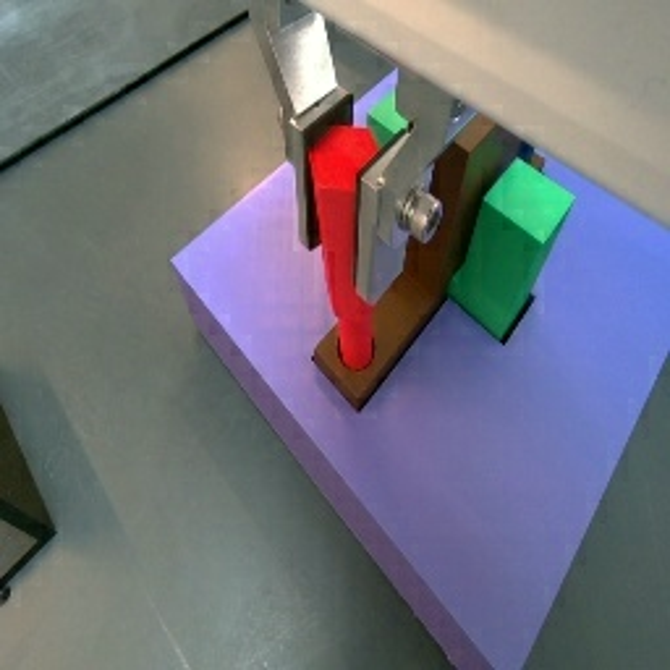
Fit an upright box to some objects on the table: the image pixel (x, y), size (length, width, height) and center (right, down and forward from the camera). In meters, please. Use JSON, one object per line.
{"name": "green block", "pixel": [524, 213], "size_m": [0.034, 0.033, 0.055], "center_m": [0.085, -0.029, 0.204]}

